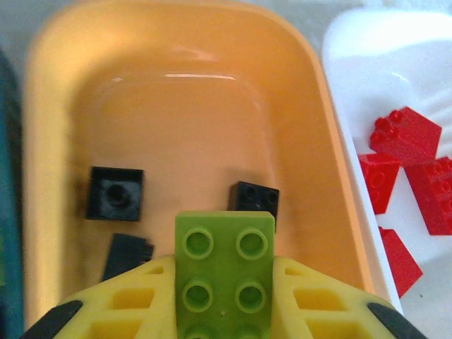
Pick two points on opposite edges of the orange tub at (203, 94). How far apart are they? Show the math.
True size ≈ 16.1 cm
Edge pixels: (25, 165), (337, 136)
Apparent size = √((337 - 25)² + (165 - 136)²) = 313 px
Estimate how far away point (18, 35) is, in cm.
19.6
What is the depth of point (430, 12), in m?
0.211
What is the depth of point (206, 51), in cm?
19.8
